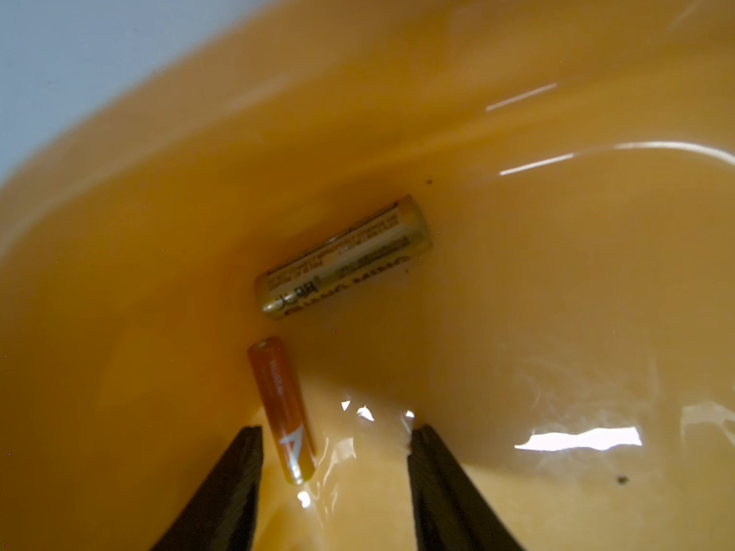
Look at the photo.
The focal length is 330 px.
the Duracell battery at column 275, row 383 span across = 1.1cm
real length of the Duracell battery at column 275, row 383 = 4.4cm
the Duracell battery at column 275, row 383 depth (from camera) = 9.9cm
